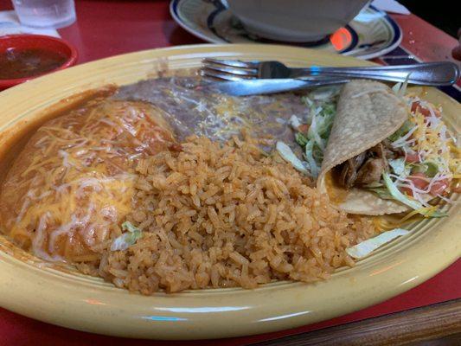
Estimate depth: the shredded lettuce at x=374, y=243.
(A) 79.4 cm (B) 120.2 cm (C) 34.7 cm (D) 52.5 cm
(C) 34.7 cm
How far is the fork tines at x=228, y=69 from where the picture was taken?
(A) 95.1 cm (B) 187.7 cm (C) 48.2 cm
(C) 48.2 cm
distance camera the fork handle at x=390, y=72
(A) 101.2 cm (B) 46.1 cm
(B) 46.1 cm
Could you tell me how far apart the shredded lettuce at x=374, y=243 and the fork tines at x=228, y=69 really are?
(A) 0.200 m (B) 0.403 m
(A) 0.200 m
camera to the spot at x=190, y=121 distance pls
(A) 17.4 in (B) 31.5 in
(A) 17.4 in
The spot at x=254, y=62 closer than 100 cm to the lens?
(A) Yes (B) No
(A) Yes
